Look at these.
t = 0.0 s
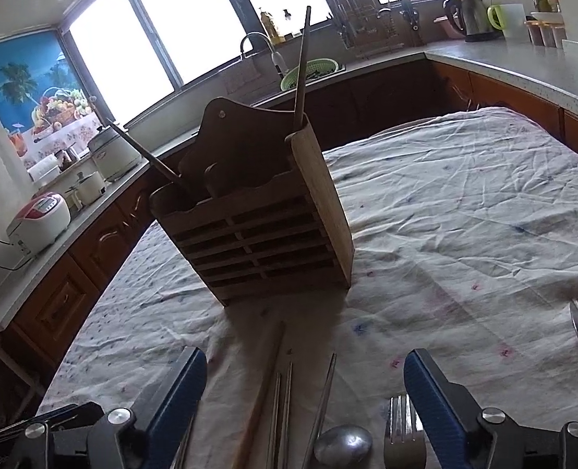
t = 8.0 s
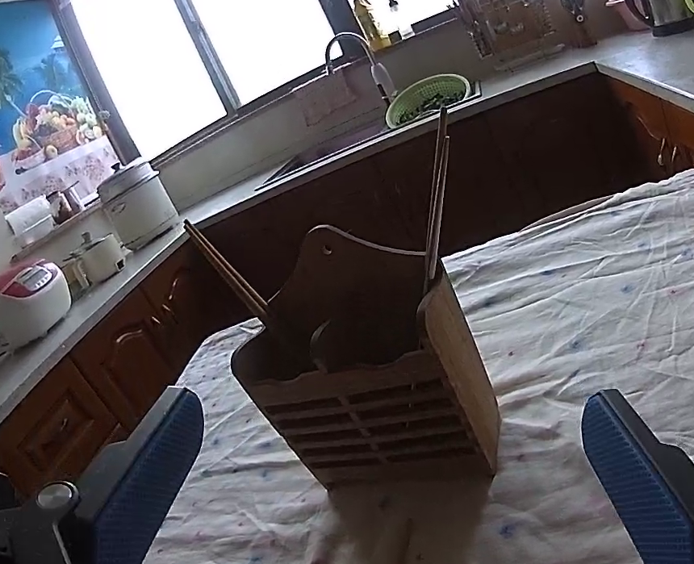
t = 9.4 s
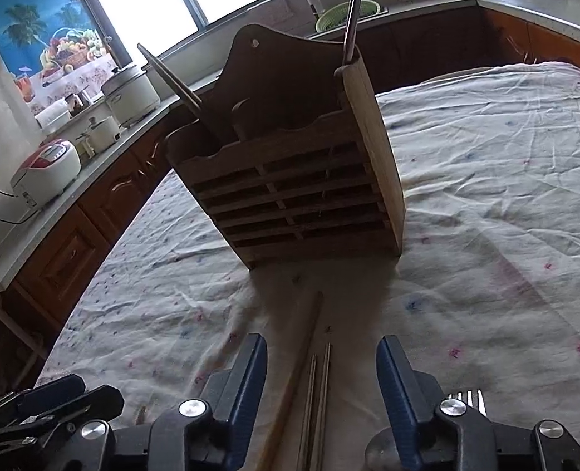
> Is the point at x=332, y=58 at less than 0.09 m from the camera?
No
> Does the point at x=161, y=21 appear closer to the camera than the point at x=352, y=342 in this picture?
No
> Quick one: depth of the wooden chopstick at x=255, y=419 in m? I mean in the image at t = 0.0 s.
0.199 m from the camera.
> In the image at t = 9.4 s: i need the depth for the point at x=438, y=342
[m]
0.178 m or so.
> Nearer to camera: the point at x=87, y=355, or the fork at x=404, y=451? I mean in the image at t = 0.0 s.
The nearer one is the fork at x=404, y=451.
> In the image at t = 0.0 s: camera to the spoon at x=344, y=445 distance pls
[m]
It's 0.156 m away.
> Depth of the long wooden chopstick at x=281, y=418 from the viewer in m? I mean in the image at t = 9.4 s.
Looks like 0.183 m.
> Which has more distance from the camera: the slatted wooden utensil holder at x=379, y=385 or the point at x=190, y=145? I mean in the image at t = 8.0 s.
That would be the point at x=190, y=145.
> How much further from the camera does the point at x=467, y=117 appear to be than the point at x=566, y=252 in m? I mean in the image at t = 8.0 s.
Roughly 0.812 m farther from the camera.
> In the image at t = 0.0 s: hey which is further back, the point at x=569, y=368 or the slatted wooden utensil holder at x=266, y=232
My answer is the slatted wooden utensil holder at x=266, y=232.
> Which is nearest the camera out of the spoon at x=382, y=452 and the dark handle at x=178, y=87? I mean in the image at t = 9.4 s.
It looks like the spoon is nearer.
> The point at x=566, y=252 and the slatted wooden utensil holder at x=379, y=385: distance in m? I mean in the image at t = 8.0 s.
My estimate is 0.318 m.
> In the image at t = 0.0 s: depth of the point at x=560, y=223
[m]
0.212 m from the camera.
